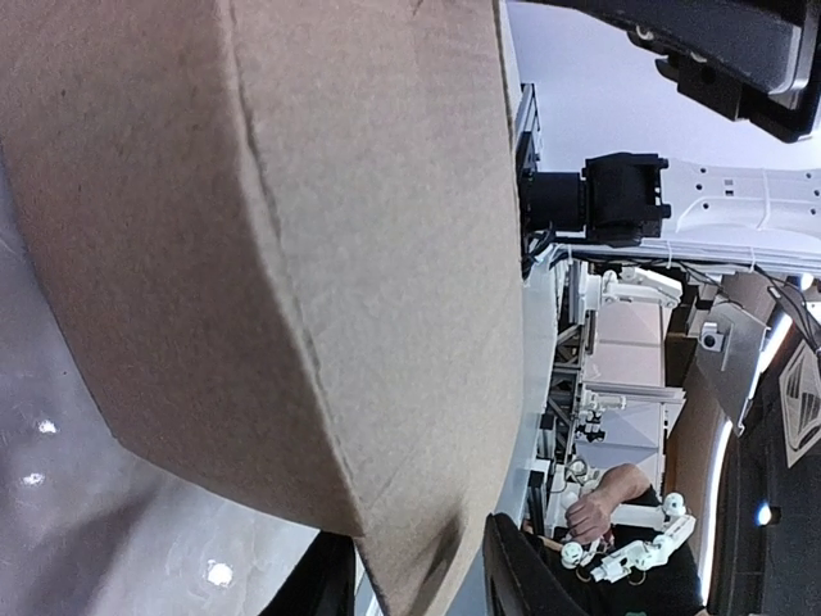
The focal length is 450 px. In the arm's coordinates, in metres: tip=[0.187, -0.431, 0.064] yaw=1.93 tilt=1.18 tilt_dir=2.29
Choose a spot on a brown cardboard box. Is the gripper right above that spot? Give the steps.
Brown cardboard box: at (263, 186)
Going straight down, the gripper lands at: (417, 533)
Error right in the image: about -0.048 m
Error up in the image: about 0.068 m
Image right, in the arm's axes = (cos(yaw), sin(yaw)) = (cos(1.93), sin(1.93)) = (-0.352, 0.936)
Image up, in the arm's axes = (-sin(yaw), cos(yaw)) = (-0.936, -0.352)
Move = error right * image right + error up * image up = -0.048 * (-0.352, 0.936) + 0.068 * (-0.936, -0.352) = (-0.047, -0.069) m
Target = tip + move = (0.187, -0.431) + (-0.047, -0.069) = (0.140, -0.500) m
Distance to move = sqrt((-0.047)^2 + (-0.069)^2) = 0.083 m
Lined up (within 0.02 m)? 0.083 >= 0.02, so no
